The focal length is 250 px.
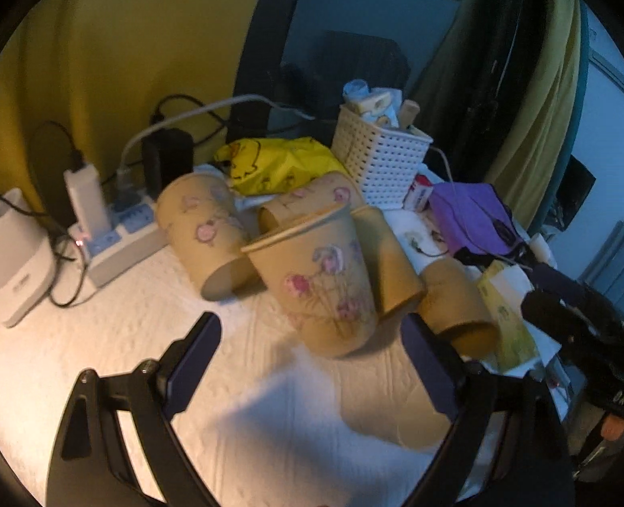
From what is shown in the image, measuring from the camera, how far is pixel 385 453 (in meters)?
0.13

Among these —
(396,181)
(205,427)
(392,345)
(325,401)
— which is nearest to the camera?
(205,427)

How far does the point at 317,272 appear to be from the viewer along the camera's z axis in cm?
13.1

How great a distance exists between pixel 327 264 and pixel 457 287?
11.3 cm

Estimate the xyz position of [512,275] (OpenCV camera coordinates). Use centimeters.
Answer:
(22.8, 2.5, 21.0)

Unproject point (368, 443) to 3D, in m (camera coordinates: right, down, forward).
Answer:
(0.040, 0.134, 0.132)

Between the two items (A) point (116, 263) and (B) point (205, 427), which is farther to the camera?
(A) point (116, 263)

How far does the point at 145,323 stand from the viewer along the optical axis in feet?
0.50

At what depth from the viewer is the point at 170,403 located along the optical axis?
6.1 centimetres

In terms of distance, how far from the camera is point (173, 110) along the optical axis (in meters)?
0.18

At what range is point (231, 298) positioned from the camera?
7.53 inches

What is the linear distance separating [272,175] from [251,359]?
0.574ft

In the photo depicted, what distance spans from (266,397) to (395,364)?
10.6cm

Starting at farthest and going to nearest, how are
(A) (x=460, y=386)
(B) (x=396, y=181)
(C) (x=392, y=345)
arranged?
(B) (x=396, y=181), (C) (x=392, y=345), (A) (x=460, y=386)

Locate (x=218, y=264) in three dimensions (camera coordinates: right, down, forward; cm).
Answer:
(-6.2, 0.8, 15.5)

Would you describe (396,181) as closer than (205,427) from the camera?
No

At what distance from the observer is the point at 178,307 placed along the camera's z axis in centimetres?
17.2

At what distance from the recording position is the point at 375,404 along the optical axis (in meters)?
0.15

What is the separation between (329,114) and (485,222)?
320 mm

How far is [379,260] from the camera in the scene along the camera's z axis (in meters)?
0.19

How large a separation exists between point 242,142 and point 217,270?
0.552 feet

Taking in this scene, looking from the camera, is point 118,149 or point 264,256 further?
point 118,149

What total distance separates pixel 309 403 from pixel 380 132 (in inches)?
10.24
